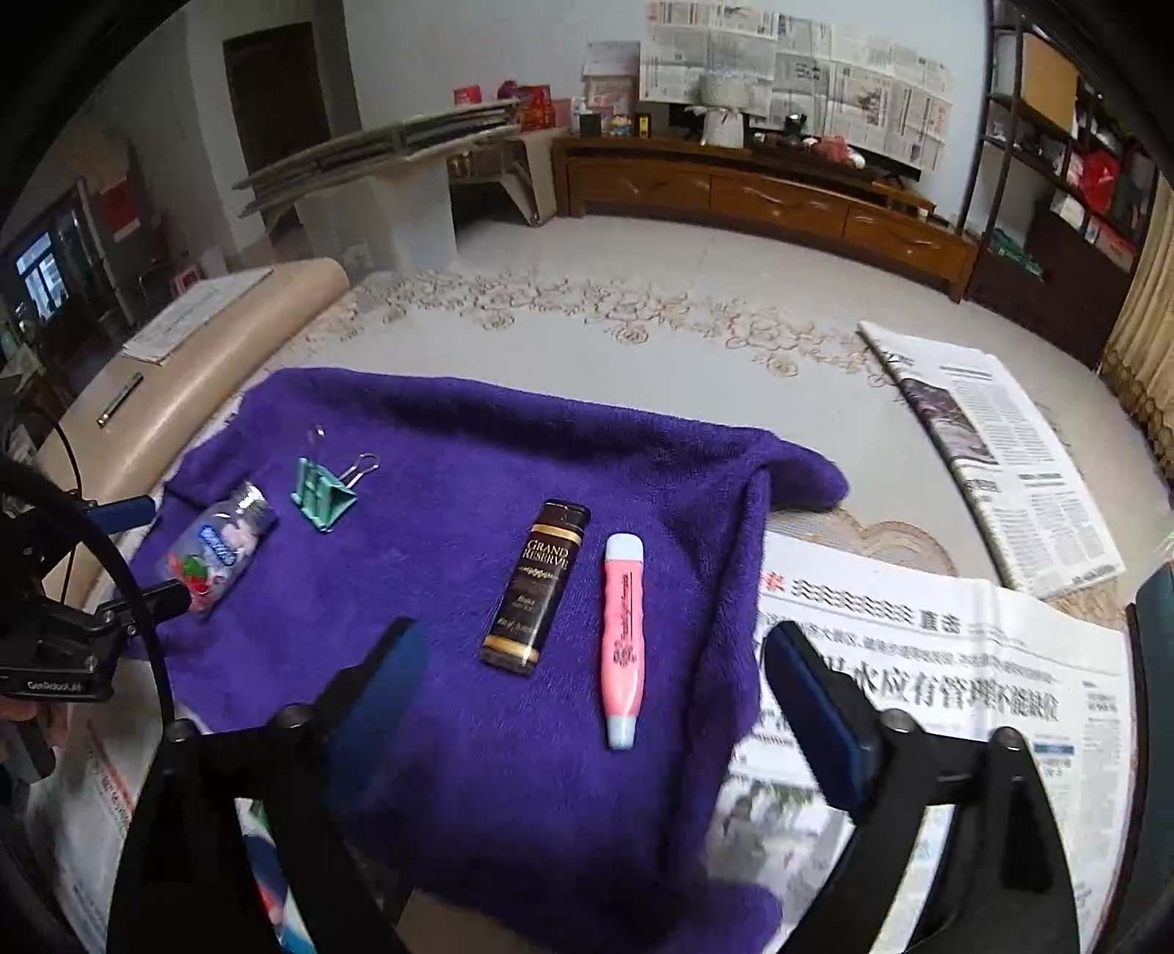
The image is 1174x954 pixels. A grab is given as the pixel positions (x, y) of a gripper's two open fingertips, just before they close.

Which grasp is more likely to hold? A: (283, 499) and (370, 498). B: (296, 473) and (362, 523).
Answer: B

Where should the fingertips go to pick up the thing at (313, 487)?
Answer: [[296, 467], [358, 538]]

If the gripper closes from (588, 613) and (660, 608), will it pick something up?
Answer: Yes

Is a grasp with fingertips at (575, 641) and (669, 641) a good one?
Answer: Yes

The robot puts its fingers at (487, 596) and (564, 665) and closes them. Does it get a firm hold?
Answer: Yes

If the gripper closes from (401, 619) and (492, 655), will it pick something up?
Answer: No

